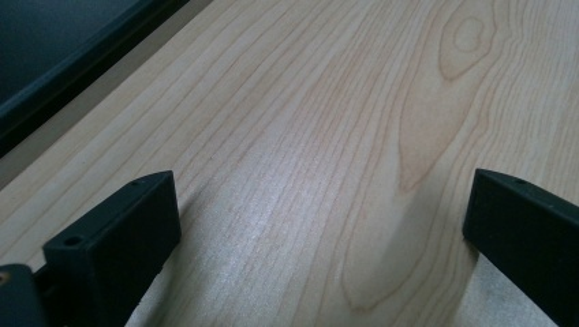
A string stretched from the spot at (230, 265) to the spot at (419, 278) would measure 0.061 m.
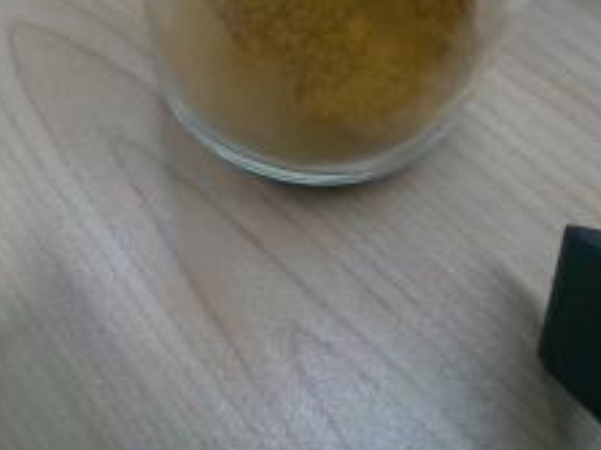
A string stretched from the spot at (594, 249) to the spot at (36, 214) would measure 0.101 m.
